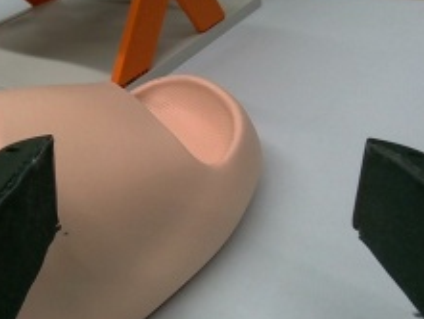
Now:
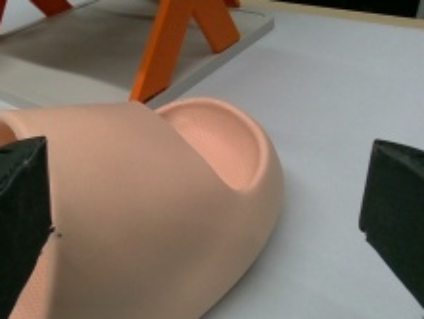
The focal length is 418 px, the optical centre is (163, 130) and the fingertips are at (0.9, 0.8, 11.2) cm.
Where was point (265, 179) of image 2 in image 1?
[239, 153]
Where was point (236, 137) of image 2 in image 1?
[213, 113]
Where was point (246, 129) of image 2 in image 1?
[222, 105]
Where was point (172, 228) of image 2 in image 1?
[140, 205]
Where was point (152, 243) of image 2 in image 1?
[119, 220]
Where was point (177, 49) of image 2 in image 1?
[157, 29]
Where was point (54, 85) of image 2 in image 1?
[38, 73]
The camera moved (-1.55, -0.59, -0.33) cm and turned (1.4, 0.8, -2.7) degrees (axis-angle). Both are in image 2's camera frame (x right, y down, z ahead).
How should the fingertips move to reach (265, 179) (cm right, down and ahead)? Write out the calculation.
In image 1: (239, 153)
Lens distortion: small
Without the rotation = (239, 153) rotated by (-1.4, -0.8, 2.7) degrees = (232, 167)
Shift in x = 232 − 265 = -33 px
Pixels from centre = 232 − 163 = 69 px
Depth = (focal length × move right − pixels from centre × move ahead) ÷ shift = (418 × (-1.55) − 69 × (-0.33)) ÷ (-33) = (-647.9 − (-22.77)) ÷ (-33) = -625.13 ÷ (-33) = 18.9 cm
Right of the camera = (x − centre x) × depth ÷ focal length = (265 − 163) × 18.9 ÷ 418 = 4.6 cm
Down from the camera = (y − centre y) × depth ÷ focal length = (179 − 130) × 18.9 ÷ 418 = 2.2 cm
From the fingertips = (right, down, depth) − fingertips = (4.6, 2.2, 18.9) − (0.9, 0.8, 11.2) = (3.7, 1.4, 7.7) cm
Is that point where the fingertips would close? no
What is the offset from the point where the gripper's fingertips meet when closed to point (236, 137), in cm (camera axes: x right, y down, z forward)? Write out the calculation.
In image 1: (213, 113)
Lens distortion: small
Without the rotation = (213, 113) rotated by (-1.4, -0.8, 2.7) degrees = (208, 125)
Shift in x = 208 − 236 = -28 px
Pixels from centre = 208 − 163 = 45 px
Depth = (focal length × move right − pixels from centre × move ahead) ÷ shift = (418 × (-1.55) − 45 × (-0.33)) ÷ (-28) = (-647.9 − (-14.85)) ÷ (-28) = -633.05 ÷ (-28) = 22.6 cm
Right of the camera = (x − centre x) × depth ÷ focal length = (236 − 163) × 22.6 ÷ 418 = 3.9 cm
Down from the camera = (y − centre y) × depth ÷ focal length = (137 − 130) × 22.6 ÷ 418 = 0.4 cm
From the fingertips = (right, down, depth) − fingertips = (3.9, 0.4, 22.6) − (0.9, 0.8, 11.2) = (3.0, -0.4, 11.4) cm
Is that point where the fingertips would close? no
